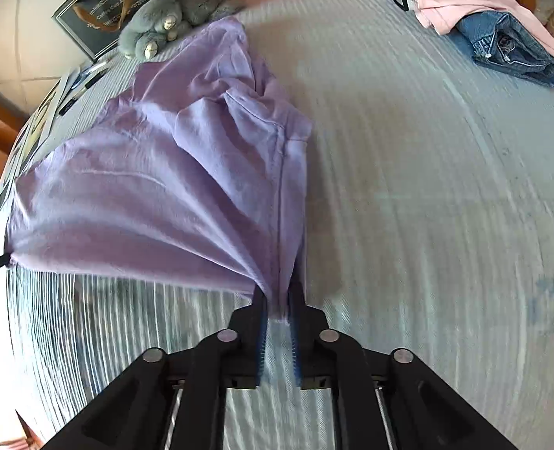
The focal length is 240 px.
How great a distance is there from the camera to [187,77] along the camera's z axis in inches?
7.25

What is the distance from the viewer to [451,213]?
12.0 cm

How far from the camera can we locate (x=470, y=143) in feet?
0.416

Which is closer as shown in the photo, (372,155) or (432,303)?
(432,303)

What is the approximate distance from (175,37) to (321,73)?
236 mm

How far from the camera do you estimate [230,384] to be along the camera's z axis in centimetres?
6.4

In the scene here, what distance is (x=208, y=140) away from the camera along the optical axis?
0.139m

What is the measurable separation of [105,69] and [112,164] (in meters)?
0.286

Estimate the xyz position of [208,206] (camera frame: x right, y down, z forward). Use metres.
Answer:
(-0.039, -0.010, 0.135)

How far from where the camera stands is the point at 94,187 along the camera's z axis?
0.559 feet

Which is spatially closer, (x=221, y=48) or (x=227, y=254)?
(x=227, y=254)

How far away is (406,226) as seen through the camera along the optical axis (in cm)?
12.5

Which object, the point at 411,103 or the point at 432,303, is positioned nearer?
the point at 432,303

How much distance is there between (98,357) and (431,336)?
25.2 cm

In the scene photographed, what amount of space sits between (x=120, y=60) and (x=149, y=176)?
324 mm

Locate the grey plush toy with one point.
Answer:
(168, 18)

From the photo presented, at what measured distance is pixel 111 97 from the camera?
23.6 cm

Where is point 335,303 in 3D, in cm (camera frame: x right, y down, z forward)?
(3.2, 4.2, 12.3)
